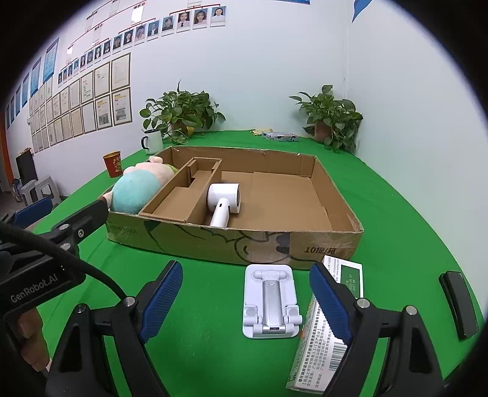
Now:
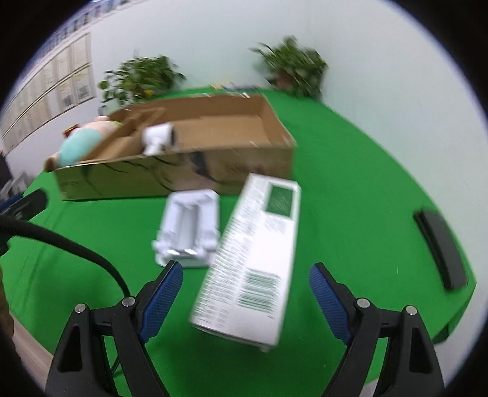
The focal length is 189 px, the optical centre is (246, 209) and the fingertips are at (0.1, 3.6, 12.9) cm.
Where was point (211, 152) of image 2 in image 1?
[294, 233]
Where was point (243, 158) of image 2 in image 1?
[321, 242]
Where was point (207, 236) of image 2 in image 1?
[292, 312]
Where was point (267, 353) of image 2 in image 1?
out of view
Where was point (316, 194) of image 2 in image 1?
[368, 267]
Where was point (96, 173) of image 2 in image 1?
[164, 230]
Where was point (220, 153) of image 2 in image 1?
[302, 235]
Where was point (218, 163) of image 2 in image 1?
[299, 244]
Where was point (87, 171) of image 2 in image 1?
[153, 226]
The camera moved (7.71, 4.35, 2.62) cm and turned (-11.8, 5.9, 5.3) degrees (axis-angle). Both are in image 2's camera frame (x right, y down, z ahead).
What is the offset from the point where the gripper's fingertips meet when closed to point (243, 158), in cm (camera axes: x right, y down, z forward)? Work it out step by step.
Match in image 1: (321, 242)
Lens distortion: too large to triangulate
Estimated depth ~ 21.1 cm
Right of the camera = (x - centre x) * depth / focal length = (243 - 246) * 21.1 / 189 = -0.3 cm
Down from the camera = (y - centre y) * depth / focal length = (158 - 209) * 21.1 / 189 = -5.7 cm
From the fingertips = (right, down, depth) - fingertips = (-0.3, -5.7, 21.1) - (0.1, 3.6, 12.9) = (-0.4, -9.3, 8.2) cm
Would closing now pinch that exact spot? no
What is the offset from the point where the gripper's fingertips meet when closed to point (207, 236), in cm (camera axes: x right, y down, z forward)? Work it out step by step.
Match in image 1: (292, 312)
Lens distortion: too large to triangulate
Estimated depth ~ 17.9 cm
Right of the camera ~ -3.8 cm
Down from the camera ~ 2.7 cm
From the fingertips = (right, down, depth) - fingertips = (-3.8, 2.7, 17.9) - (0.1, 3.6, 12.9) = (-3.9, -0.9, 5.0) cm
Would closing now pinch that exact spot? no
